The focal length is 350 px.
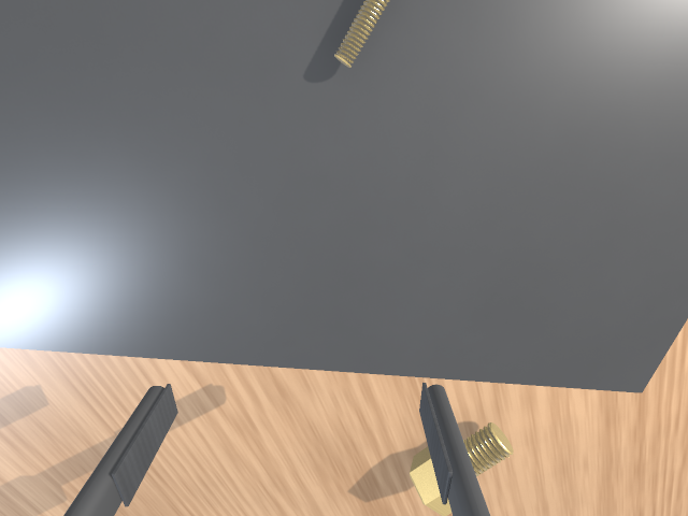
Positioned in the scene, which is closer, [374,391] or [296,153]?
[296,153]

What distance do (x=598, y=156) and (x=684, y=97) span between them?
1.52 inches

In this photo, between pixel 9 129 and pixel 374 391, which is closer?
pixel 9 129

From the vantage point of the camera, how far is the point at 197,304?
0.18 metres

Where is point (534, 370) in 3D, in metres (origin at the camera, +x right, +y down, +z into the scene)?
(0.113, 0.067, 0.206)

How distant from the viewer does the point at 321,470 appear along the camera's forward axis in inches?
9.27

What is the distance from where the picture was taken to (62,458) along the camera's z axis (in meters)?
0.22

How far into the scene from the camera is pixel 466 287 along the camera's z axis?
18.1cm

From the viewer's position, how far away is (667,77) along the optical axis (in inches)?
5.66

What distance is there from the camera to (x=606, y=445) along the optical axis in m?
0.23

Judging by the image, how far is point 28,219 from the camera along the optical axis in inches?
6.24

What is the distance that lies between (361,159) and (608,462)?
0.897 feet

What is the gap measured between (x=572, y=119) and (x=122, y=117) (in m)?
0.19

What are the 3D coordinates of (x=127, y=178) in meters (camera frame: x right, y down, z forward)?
(-0.096, -0.035, 0.153)

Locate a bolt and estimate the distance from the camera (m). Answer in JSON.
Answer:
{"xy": [479, 454], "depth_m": 0.202}

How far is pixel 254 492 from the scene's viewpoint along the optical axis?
24.3 centimetres

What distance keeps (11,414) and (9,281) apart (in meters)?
0.10

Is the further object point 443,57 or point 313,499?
point 313,499
